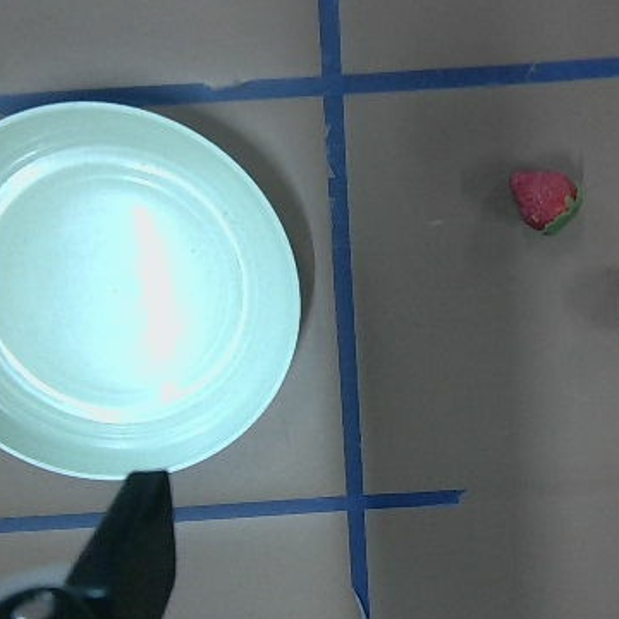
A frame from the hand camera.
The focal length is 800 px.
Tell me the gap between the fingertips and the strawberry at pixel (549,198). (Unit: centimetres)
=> Something like 26.3 centimetres.
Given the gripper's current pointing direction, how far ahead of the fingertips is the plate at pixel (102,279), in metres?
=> 0.259 metres more.
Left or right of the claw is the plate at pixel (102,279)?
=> It's left for the plate at pixel (102,279).
